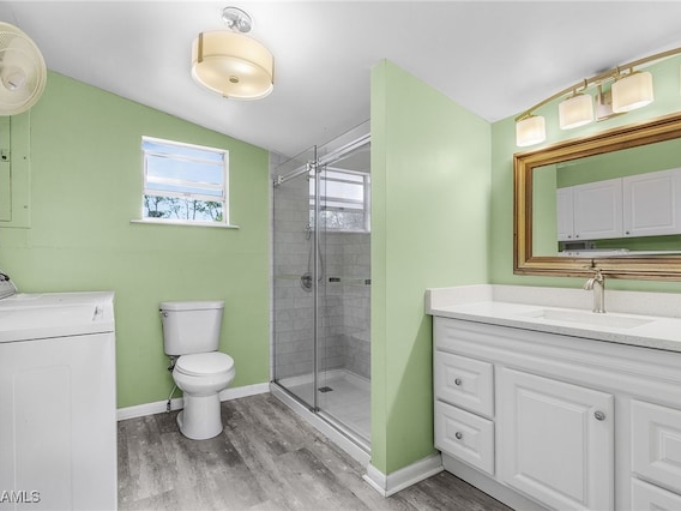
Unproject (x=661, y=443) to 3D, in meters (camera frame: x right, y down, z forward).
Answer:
(1.06, 0.62, 1.24)

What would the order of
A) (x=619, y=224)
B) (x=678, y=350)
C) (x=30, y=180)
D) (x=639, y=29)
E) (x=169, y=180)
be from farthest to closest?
1. (x=169, y=180)
2. (x=30, y=180)
3. (x=619, y=224)
4. (x=639, y=29)
5. (x=678, y=350)

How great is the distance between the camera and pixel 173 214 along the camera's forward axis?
2936 mm

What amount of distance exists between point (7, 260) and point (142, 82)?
1413 mm

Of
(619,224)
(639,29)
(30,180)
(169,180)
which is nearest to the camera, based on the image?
(639,29)

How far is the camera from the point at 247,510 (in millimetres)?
1710

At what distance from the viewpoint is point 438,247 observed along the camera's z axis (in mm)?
2092

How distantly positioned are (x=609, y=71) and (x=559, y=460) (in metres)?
1.74

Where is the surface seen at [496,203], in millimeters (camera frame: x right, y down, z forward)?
(1004, -334, 2396)

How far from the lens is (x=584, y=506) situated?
1.42m

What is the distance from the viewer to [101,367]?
4.24 feet

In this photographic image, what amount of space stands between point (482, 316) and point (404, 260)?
0.46 meters

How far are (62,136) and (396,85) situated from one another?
2.25m

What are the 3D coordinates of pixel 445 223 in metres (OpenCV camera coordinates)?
(0.60, -0.18, 2.13)

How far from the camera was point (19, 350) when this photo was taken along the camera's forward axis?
1.18 meters

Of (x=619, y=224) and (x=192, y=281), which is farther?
(x=192, y=281)

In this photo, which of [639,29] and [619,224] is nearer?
[639,29]

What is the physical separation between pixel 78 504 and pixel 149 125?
244 cm

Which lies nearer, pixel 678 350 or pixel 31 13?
pixel 678 350

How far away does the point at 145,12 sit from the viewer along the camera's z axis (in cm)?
179

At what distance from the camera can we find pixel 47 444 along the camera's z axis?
1.22 m

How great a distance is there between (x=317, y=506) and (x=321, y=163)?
6.83 feet

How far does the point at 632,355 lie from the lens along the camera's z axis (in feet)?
4.28
